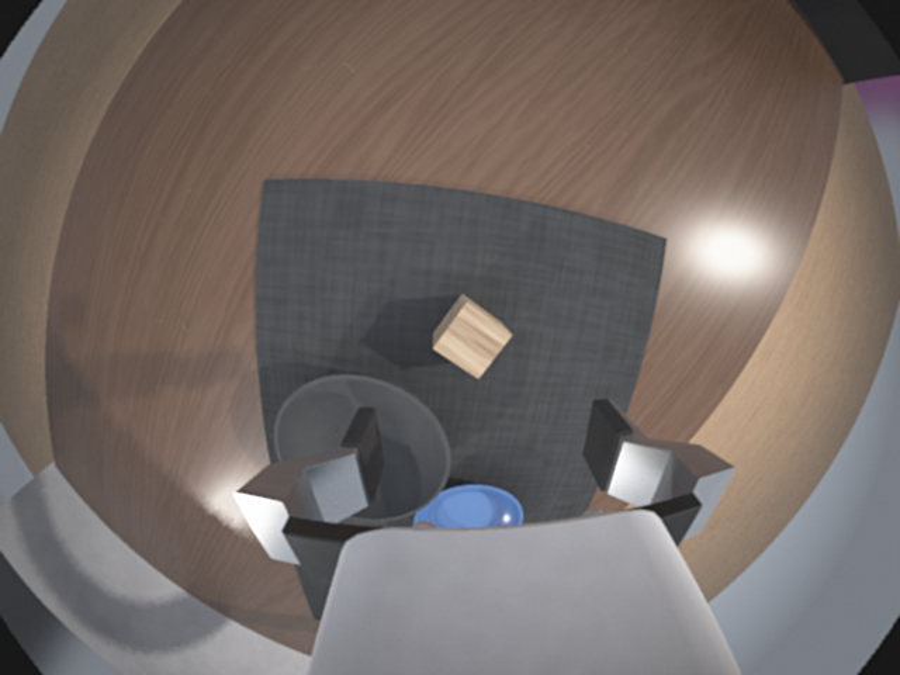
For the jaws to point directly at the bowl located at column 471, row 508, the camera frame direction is down.
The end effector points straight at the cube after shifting 0.001 m left and 0.003 m up.
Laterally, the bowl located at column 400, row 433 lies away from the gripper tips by 0.055 m left.
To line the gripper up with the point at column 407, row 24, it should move 0.049 m left and 0.250 m up.
